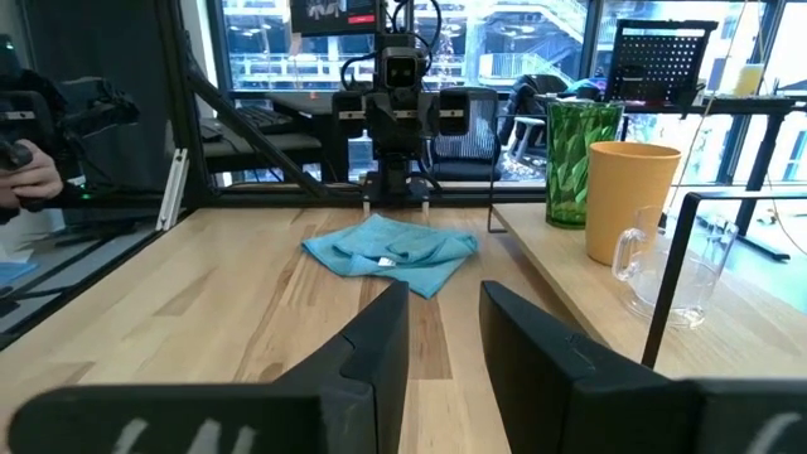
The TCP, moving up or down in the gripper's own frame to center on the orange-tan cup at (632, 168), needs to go 0.029m down.
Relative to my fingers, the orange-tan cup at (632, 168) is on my right.
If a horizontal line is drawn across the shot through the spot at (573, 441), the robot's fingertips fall above it.
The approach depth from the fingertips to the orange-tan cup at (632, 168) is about 0.295m.
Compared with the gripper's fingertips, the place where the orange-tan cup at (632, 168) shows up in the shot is higher.
